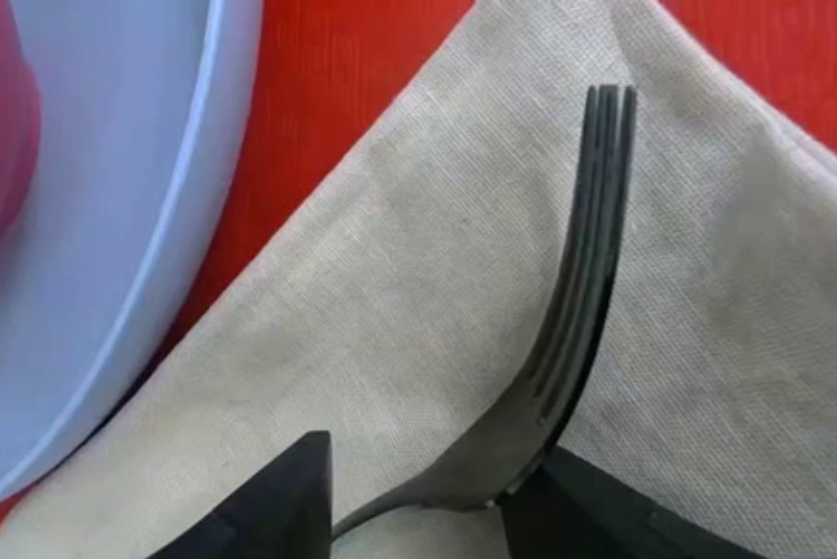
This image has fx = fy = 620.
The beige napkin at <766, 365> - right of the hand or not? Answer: yes
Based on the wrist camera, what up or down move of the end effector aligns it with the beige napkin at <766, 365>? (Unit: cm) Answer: up by 2.4
